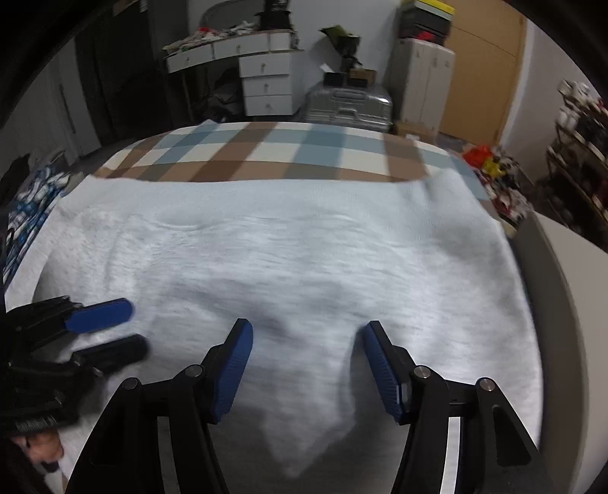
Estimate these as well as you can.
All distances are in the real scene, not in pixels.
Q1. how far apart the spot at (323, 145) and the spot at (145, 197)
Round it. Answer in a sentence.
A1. Between the spot at (323, 145) and the spot at (145, 197), the distance is 23 centimeters.

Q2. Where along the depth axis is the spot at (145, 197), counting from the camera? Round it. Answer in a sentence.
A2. The distance from the camera to the spot at (145, 197) is 18 centimeters.

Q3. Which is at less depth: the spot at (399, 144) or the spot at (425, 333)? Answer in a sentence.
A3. In the comparison between the spot at (399, 144) and the spot at (425, 333), the closer to the camera is the spot at (425, 333).

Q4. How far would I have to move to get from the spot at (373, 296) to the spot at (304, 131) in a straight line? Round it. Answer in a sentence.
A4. The spot at (373, 296) and the spot at (304, 131) sit about 29 centimeters from each other.

